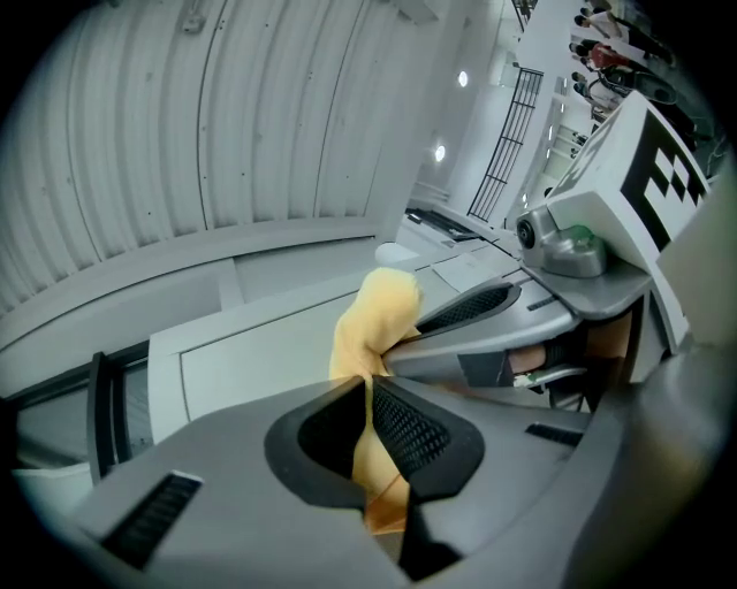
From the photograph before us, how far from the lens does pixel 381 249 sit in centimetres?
38.8

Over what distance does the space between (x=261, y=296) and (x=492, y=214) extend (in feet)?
23.106

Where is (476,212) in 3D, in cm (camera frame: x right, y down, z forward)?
(391.2, -285.5, 536.8)

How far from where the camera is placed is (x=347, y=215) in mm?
1458

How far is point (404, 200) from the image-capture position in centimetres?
139.9

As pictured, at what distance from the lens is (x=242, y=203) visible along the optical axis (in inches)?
34.10

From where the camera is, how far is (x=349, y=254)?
1.228 meters

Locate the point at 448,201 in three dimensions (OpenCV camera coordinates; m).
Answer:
(3.050, -3.376, 5.796)

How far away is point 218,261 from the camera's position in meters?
0.797

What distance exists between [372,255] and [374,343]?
1.221 metres

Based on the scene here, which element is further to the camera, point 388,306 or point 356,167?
point 356,167

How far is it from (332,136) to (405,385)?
4.614 ft

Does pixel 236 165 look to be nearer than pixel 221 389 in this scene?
No

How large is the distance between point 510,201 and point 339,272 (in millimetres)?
6737

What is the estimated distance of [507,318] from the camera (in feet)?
0.245

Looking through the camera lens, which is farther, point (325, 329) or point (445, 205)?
point (445, 205)

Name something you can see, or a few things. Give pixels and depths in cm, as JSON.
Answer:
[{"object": "cloth", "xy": [380, 312], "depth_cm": 10.3}]

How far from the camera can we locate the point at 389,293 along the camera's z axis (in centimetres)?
10.3
